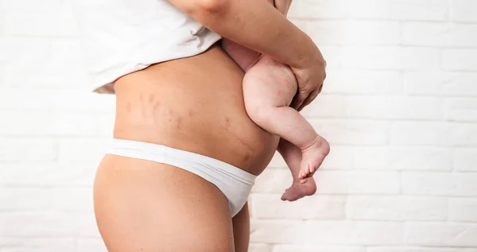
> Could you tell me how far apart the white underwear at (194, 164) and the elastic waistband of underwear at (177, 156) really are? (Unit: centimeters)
4
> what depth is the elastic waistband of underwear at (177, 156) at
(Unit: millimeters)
1288
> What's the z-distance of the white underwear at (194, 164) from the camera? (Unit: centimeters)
130
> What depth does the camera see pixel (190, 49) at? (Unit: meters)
1.36
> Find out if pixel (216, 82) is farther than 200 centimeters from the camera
No
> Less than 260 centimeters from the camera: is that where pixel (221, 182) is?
Yes
